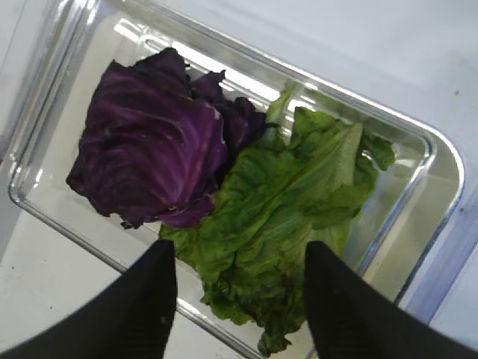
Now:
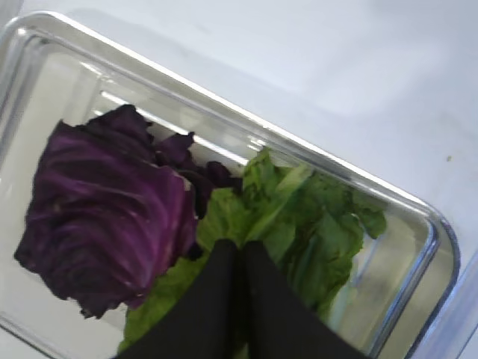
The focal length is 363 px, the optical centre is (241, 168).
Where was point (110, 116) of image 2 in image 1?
[154, 58]
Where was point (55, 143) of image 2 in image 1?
[108, 79]
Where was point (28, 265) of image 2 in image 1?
[78, 189]
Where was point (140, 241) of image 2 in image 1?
[174, 162]
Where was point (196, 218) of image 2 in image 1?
[223, 142]
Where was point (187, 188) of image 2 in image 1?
[217, 117]
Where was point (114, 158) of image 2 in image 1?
[156, 91]
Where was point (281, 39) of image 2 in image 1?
out of view
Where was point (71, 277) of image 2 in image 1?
[115, 193]
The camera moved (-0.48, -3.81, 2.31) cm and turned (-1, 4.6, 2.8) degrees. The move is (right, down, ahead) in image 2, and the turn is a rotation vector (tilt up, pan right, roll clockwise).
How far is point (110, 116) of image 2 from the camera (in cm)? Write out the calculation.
Same point in image 1: (154, 58)
Lens distortion: small
Without the rotation = (154, 58) rotated by (1, -4.6, -2.8) degrees = (116, 54)
Parallax in y = 54 - 116 = -62 px
Pixels from centre = 54 - 168 = -114 px
Depth = (focal length * move down - pixels from centre * move ahead) / parallax = (363 * (-3.81) - (-114) * 2.31) / (-62) = (-1383.03 - (-263.34)) / (-62) = -1119.69 / (-62) = 18.1 cm
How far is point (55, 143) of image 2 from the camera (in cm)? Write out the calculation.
Same point in image 1: (108, 79)
Lens distortion: small
Without the rotation = (108, 79) rotated by (1, -4.6, -2.8) degrees = (69, 77)
Parallax in y = 77 - 143 = -66 px
Pixels from centre = 77 - 168 = -91 px
Depth = (focal length * move down - pixels from centre * move ahead) / parallax = (363 * (-3.81) - (-91) * 2.31) / (-66) = (-1383.03 - (-210.21)) / (-66) = -1172.82 / (-66) = 17.8 cm
